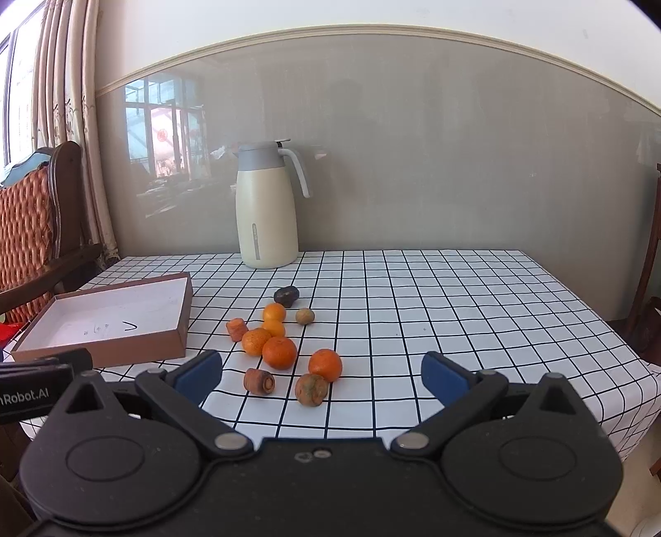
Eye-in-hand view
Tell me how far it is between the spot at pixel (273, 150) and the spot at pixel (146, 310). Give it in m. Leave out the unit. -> 0.393
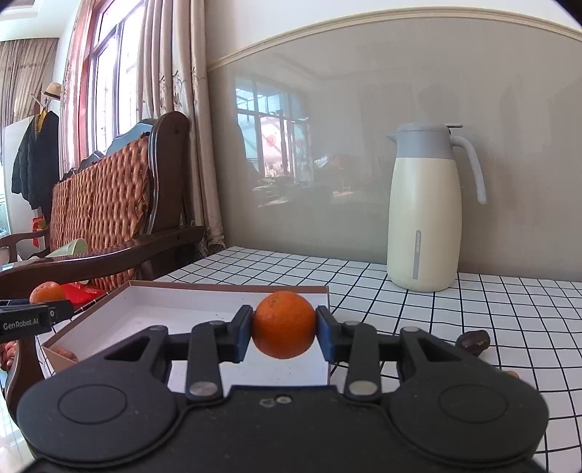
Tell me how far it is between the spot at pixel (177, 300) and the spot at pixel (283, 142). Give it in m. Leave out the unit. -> 0.430
